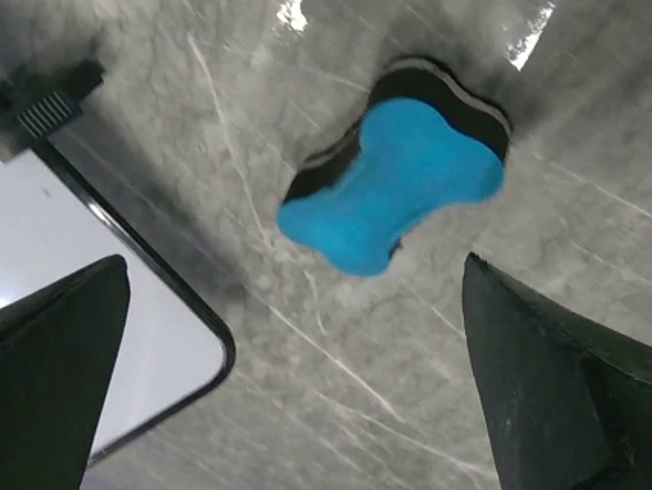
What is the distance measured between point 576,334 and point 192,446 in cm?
45.8

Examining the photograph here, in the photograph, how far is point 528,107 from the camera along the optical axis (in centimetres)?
15.0

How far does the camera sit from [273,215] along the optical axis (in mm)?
221

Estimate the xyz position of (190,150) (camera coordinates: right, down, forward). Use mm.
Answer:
(-48, -33, 210)

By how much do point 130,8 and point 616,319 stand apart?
0.180 meters

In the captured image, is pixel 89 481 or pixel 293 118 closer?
pixel 293 118

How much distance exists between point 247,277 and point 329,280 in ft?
0.135

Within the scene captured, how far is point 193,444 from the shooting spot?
50.2cm

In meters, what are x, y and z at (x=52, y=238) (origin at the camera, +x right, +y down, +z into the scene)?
(-0.099, -0.003, 0.216)

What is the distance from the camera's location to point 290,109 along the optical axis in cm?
17.8

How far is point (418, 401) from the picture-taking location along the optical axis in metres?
0.296

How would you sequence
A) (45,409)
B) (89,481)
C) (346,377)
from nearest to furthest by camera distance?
(45,409)
(346,377)
(89,481)

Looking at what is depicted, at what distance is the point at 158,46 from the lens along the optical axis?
0.177m

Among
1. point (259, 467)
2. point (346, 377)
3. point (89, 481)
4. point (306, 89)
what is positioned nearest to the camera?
point (306, 89)

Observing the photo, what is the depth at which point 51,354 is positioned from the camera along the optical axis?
0.355ft

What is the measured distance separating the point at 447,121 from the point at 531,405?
0.213 ft

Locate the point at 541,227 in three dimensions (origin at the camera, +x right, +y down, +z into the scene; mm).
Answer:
(64, -5, 180)

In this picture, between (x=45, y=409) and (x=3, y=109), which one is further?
(x=3, y=109)

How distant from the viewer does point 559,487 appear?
94mm

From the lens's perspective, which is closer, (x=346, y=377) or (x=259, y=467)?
(x=346, y=377)

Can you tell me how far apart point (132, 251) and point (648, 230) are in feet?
0.568

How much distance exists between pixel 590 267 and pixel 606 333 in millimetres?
92

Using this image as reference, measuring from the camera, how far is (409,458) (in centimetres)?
35.5
